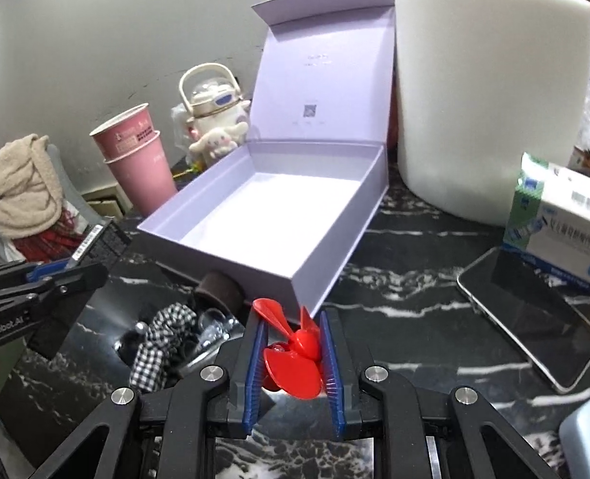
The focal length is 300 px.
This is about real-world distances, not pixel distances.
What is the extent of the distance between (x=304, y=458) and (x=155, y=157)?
1.186 ft

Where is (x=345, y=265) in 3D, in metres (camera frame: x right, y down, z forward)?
(0.048, 0.025, 0.283)

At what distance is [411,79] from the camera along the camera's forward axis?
0.924 feet

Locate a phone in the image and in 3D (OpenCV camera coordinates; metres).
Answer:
(533, 319), at (0.192, 0.065, 0.178)

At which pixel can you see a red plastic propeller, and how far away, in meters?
[293,355], 0.100 meters

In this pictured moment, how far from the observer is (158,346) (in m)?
0.20

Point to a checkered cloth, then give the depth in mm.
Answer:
(160, 343), 199 mm

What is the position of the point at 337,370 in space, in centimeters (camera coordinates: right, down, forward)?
(1.3, 3.9, 8.1)

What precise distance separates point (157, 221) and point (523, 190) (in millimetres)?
392

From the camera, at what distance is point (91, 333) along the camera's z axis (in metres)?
0.28

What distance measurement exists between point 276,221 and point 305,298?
0.15 meters

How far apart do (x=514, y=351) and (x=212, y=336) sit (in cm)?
23.7

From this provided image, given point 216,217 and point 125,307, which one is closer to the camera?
point 125,307

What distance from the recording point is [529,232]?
20.8cm

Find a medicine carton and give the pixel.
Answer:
(567, 222)

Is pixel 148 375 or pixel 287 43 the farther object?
pixel 287 43

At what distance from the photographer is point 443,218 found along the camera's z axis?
299 millimetres

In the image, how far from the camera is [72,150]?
2.941ft

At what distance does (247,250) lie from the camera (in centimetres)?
33.0

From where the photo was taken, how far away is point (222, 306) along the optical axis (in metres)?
0.24

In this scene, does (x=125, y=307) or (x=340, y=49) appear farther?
(x=340, y=49)
